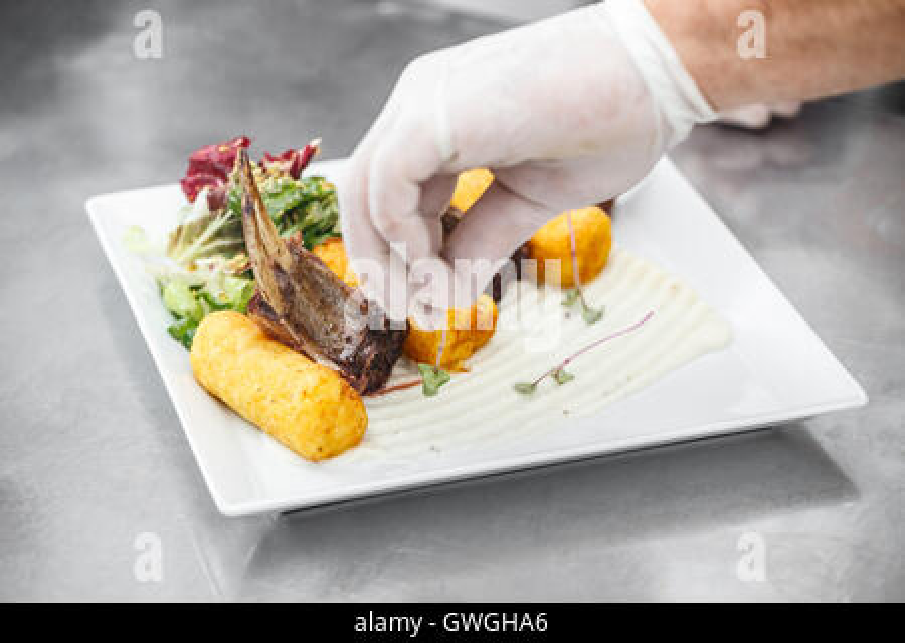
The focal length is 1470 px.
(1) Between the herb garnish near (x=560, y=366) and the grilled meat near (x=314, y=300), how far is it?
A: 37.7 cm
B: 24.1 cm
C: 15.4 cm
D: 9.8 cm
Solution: D
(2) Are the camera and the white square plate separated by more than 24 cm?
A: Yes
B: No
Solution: A
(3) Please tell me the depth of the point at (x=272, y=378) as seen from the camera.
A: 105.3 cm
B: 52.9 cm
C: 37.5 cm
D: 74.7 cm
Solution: B
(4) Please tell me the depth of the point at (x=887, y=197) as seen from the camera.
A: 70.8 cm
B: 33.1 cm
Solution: A
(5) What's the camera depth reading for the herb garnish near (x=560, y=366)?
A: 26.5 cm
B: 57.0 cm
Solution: B
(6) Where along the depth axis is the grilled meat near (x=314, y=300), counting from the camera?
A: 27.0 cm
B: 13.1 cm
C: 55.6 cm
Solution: C
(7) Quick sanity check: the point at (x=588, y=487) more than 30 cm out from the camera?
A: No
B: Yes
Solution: B
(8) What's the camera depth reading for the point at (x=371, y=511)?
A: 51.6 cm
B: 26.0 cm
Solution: A
